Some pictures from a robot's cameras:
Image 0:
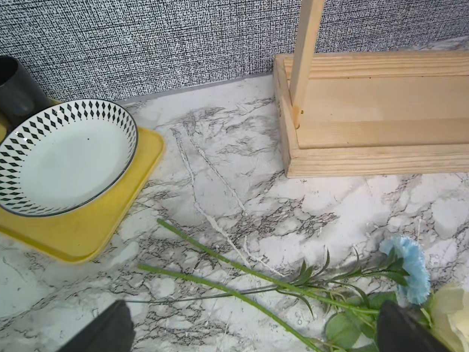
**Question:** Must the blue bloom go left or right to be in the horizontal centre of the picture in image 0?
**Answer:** left

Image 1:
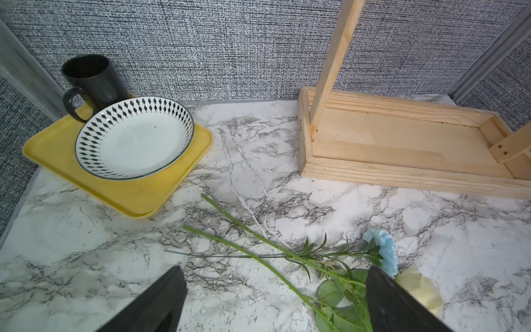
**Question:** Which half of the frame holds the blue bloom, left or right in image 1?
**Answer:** right

